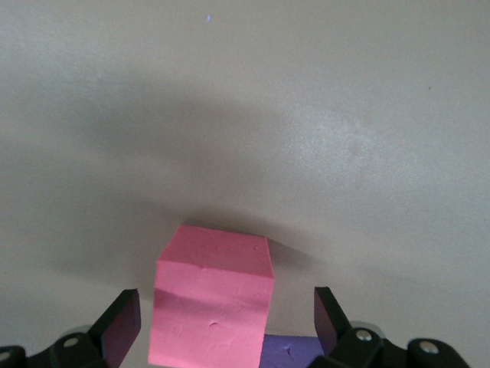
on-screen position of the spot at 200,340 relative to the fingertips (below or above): below
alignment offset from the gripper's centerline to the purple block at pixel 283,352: right by 4 cm, down by 6 cm
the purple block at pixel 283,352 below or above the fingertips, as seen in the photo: below
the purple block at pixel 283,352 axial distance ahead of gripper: 4 cm
